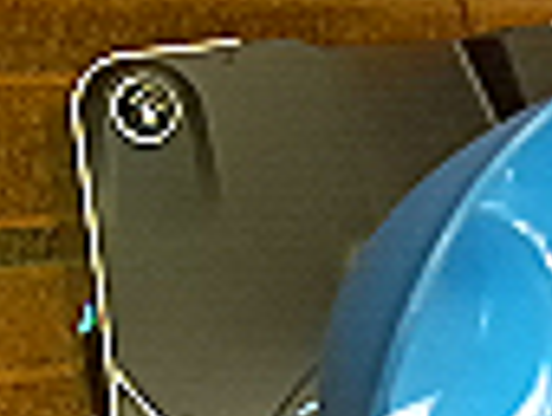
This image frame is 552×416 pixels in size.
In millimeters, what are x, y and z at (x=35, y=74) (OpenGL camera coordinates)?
(-304, 168, -714)

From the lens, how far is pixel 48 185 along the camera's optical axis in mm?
700

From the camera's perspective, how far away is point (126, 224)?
434 mm

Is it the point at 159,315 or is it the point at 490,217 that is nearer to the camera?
the point at 490,217

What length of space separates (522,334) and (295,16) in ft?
2.43

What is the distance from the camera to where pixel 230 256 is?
0.45 meters

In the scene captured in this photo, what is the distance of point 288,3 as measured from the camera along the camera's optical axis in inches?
33.75

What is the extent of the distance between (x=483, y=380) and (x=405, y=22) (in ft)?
2.68

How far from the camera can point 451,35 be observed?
3.104ft

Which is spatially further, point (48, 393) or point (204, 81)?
point (48, 393)

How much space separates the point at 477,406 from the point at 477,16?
901 millimetres

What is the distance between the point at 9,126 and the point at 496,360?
0.66 m

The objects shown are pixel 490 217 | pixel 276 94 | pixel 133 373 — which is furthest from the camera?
pixel 276 94

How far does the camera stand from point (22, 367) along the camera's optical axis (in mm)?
660

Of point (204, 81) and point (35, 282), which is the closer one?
point (204, 81)

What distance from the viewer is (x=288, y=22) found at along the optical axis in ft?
2.80

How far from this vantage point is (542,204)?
182 millimetres

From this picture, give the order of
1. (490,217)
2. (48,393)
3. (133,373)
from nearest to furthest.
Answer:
(490,217)
(133,373)
(48,393)

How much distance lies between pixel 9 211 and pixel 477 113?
0.53 metres

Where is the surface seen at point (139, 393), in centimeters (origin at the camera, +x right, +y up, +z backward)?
(-9.5, -12.8, -40.5)

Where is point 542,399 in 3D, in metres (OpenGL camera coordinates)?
(0.083, -0.060, -0.195)

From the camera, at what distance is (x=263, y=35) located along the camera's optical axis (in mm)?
834

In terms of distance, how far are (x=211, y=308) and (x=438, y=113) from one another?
303 mm
